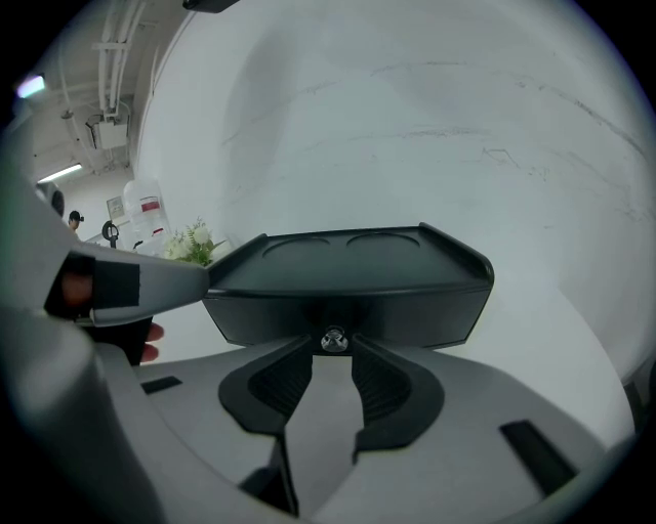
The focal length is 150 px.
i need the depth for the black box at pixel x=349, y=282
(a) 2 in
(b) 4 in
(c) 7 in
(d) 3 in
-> (b) 4 in
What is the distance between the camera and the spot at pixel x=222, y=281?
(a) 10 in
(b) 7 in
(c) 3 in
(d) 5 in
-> (d) 5 in
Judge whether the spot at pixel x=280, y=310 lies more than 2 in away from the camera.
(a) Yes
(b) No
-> (a) Yes
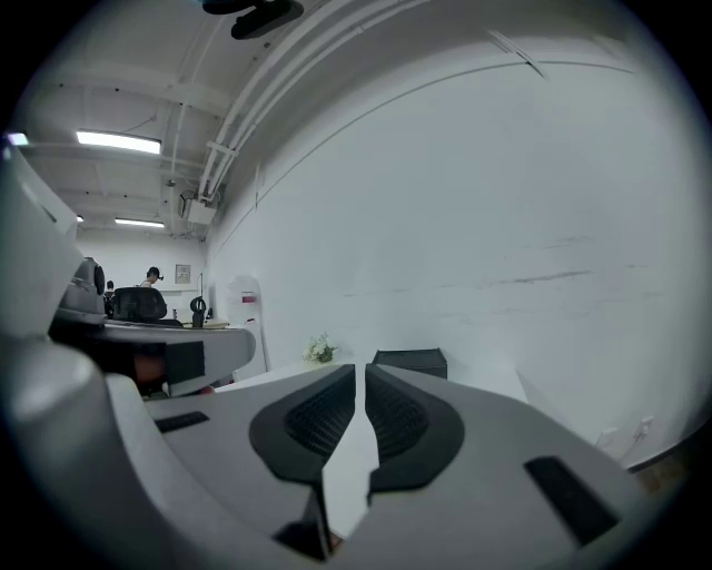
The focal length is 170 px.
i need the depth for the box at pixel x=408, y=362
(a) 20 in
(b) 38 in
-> (a) 20 in
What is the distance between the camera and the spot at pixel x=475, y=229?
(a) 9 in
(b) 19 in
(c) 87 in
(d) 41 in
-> (b) 19 in
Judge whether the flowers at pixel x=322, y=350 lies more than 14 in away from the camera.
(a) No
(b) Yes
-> (b) Yes
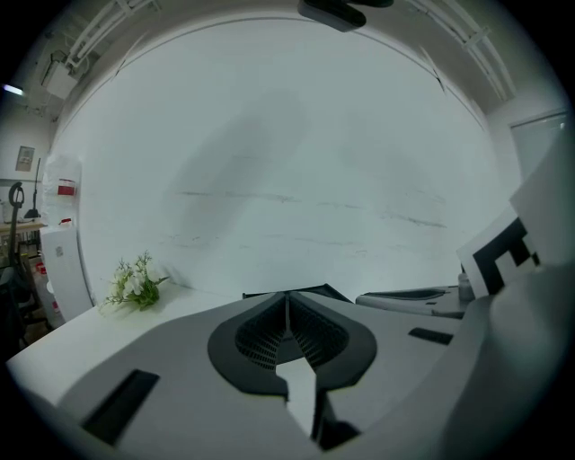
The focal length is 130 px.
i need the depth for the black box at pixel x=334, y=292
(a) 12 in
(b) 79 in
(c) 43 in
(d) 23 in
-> (a) 12 in
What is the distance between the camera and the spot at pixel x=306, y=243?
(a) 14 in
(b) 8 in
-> (a) 14 in
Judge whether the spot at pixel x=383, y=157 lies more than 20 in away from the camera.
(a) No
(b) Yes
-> (a) No
